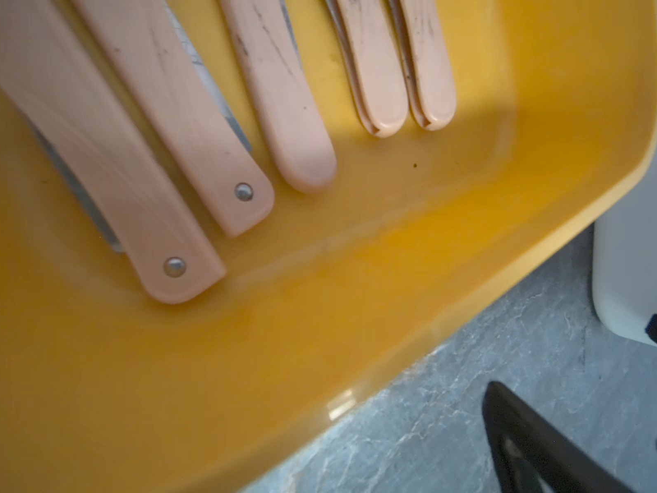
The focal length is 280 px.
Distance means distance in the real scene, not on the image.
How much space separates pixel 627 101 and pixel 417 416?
0.557 ft

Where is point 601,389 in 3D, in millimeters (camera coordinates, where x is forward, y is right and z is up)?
(235, 240, -118)

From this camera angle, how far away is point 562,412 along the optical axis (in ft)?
0.677

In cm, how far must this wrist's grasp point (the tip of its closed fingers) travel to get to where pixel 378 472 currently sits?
6.9

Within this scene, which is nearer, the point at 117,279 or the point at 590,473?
the point at 590,473

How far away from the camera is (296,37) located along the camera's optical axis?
0.364ft

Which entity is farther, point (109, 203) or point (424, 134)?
point (424, 134)

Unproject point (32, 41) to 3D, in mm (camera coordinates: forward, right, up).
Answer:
(72, -74, 48)

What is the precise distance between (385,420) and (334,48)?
163 mm

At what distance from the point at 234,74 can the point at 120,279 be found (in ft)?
0.250

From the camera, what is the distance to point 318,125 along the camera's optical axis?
10.3cm

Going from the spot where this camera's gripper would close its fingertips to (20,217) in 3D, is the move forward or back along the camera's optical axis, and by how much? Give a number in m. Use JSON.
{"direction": "back", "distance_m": 0.018}

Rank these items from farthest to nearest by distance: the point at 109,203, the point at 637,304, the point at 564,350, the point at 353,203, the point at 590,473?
the point at 564,350
the point at 637,304
the point at 353,203
the point at 109,203
the point at 590,473

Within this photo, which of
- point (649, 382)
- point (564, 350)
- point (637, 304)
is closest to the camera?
point (637, 304)

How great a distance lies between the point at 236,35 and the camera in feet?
0.309

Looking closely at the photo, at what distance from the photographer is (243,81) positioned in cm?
10.3

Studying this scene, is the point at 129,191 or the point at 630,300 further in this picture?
the point at 630,300

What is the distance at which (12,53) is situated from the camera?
0.233 feet

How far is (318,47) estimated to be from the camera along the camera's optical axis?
11.5 centimetres

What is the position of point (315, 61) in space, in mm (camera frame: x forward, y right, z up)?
(115, -5, 72)

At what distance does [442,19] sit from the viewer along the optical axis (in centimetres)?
14.2

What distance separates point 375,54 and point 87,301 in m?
0.130

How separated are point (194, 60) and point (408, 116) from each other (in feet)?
0.311

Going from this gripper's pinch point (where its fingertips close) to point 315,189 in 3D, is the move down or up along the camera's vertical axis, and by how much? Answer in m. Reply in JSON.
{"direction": "up", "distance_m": 0.070}

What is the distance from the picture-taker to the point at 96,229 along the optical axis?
0.277ft

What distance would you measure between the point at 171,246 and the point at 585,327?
0.298 m

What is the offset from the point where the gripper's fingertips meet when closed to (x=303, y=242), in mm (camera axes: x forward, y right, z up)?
(17, -14, 51)
